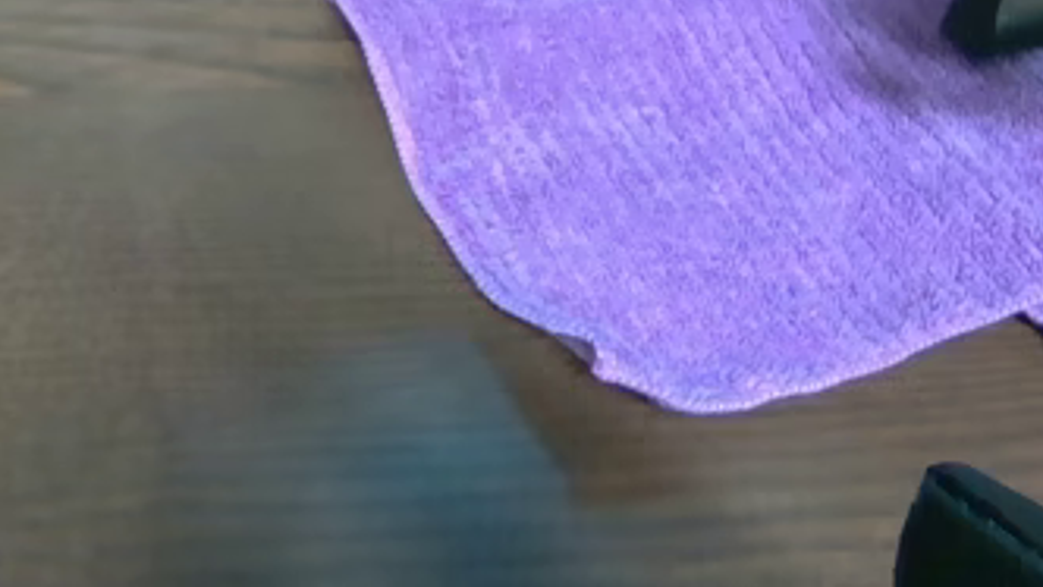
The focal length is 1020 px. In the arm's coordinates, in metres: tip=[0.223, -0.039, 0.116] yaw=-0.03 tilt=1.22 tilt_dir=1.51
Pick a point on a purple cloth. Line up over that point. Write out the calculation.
Purple cloth: pixel (742, 186)
Spot straight below the gripper: below the picture
Gap right in the picture ≈ 0.107 m
Gap up in the picture ≈ 0.162 m
Picture right, in the arm's axes = (cos(yaw), sin(yaw)) = (cos(-0.03), sin(-0.03)) = (1.000, -0.030)
Picture up, in the arm's axes = (-sin(yaw), cos(yaw)) = (0.030, 1.000)
Move = gap right * picture right + gap up * picture up = 0.107 * (1.000, -0.030) + 0.162 * (0.030, 1.000) = (0.112, 0.159) m
Goal = tip + move = (0.223, -0.039) + (0.112, 0.159) = (0.335, 0.120) m
Distance to move = sqrt(0.112^2 + 0.159^2) = 0.194 m
Lined up before the move (within 0.02 m)? 0.194 >= 0.02, so no
